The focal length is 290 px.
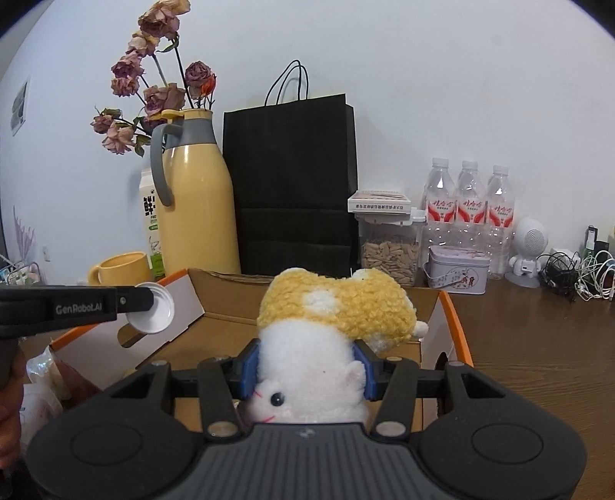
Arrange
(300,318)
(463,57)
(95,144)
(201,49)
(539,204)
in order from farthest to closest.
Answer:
(95,144) > (201,49) > (539,204) > (463,57) > (300,318)

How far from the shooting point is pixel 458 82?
1.375ft

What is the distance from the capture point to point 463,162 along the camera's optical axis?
1.524ft

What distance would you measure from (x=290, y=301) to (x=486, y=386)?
0.337ft

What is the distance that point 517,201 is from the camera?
46.6 centimetres

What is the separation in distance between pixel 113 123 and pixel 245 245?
0.401 metres

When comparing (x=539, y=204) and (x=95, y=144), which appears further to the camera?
(x=95, y=144)

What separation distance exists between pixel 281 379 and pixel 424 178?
1.753 feet

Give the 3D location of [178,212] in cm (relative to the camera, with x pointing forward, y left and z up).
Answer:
(40.1, 20.1, 9.9)

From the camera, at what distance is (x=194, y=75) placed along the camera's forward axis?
384 mm

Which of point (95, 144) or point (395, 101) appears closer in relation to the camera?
point (395, 101)

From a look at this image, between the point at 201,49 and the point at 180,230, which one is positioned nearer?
the point at 180,230

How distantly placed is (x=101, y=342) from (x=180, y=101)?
0.447 meters

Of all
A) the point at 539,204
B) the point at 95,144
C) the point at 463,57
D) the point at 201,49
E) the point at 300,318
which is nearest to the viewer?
the point at 300,318

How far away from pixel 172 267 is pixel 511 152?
68.7cm

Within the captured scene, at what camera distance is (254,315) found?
36.5 centimetres

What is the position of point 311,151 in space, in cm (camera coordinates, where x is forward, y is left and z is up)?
(45.7, -0.6, 21.5)

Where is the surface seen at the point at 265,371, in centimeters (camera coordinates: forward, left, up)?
(11.7, 1.9, -4.0)

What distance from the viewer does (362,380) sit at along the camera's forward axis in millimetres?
111

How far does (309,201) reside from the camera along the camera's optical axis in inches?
19.16

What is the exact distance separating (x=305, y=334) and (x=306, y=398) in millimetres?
35

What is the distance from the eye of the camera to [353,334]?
0.469 ft

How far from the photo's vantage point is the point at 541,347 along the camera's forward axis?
0.271m
